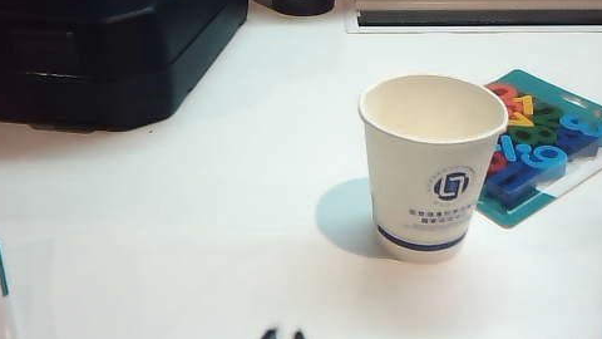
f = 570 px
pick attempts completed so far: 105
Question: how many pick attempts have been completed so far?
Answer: 105 pick attempts

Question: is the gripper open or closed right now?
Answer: i can't tell for sure, since only small dark tips show at the bottom edge.

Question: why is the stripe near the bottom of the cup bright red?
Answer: it isn't red, the stripe near the bottom of the cup is dark blue.

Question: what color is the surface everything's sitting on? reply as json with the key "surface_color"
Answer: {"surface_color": "white"}

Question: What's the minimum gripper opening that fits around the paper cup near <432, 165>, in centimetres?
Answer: about 6.2 centimeters

